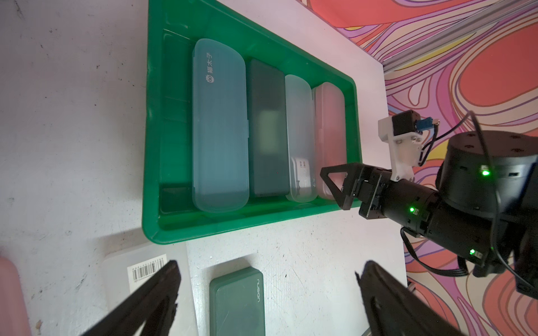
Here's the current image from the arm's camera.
the label at (141, 271) side relative to gripper (left/right) = Left.
remaining stroke from the fingertips to the label at (141, 271) = 55 mm.
claw tip to the pink plastic pencil case at (331, 154) distance = 292 mm.
